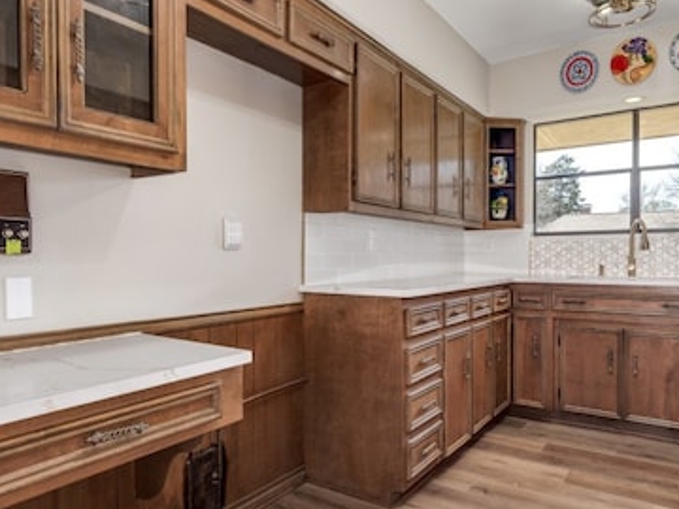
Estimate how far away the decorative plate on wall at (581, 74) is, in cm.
390.8
